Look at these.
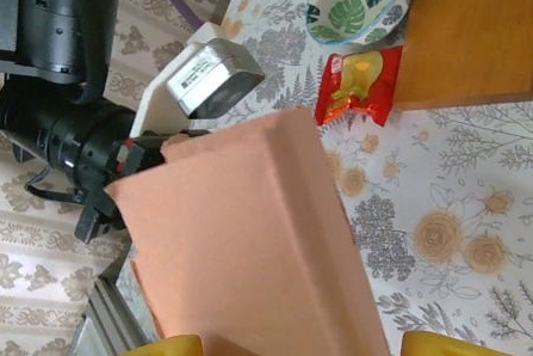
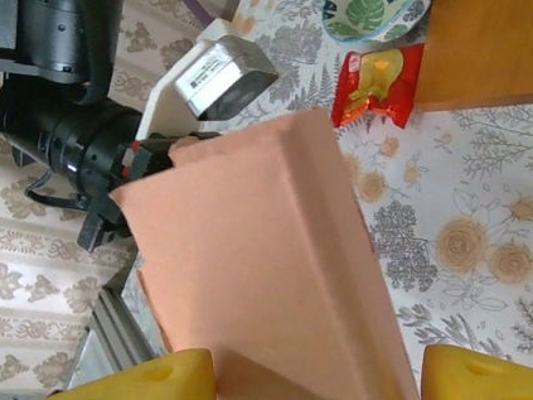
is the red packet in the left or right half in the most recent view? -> Right.
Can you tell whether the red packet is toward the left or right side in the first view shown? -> Right.
